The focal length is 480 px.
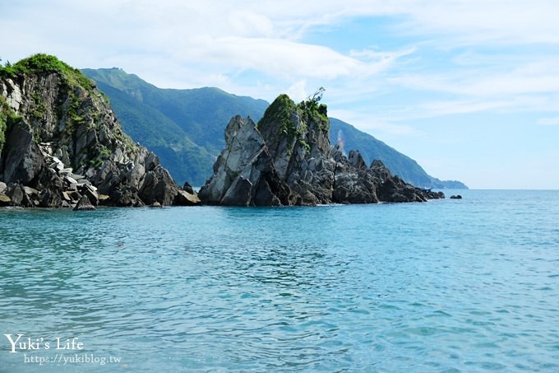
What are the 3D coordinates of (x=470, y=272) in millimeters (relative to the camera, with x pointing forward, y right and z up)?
(26766, 10693, -4783)

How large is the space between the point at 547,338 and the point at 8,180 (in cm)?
7386

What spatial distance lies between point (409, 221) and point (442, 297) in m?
46.8

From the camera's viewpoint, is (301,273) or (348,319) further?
(301,273)

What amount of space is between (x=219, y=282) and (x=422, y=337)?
35.8ft

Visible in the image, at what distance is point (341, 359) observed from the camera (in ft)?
42.3

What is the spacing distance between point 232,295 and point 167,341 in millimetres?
6478

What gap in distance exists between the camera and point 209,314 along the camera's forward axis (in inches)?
677

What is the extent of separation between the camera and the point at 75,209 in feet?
223

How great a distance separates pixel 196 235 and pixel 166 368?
1306 inches

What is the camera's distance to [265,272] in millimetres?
25969

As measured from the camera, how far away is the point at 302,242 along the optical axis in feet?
133

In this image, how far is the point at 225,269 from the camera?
1045 inches

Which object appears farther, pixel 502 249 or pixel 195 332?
pixel 502 249

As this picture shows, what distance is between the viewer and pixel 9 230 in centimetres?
4197

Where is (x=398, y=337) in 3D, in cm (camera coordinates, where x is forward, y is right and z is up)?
(1492, 371, -469)

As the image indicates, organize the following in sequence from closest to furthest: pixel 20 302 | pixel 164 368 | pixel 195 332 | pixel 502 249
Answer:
1. pixel 164 368
2. pixel 195 332
3. pixel 20 302
4. pixel 502 249

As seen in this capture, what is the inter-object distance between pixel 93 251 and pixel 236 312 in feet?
59.6

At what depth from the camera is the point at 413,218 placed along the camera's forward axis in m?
72.1

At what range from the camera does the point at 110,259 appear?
29.0 m

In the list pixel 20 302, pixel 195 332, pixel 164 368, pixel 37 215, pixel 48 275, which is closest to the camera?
pixel 164 368

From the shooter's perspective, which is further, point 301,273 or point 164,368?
point 301,273

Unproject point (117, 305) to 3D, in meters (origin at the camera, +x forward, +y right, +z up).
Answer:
(18.06, -6.10, -4.47)
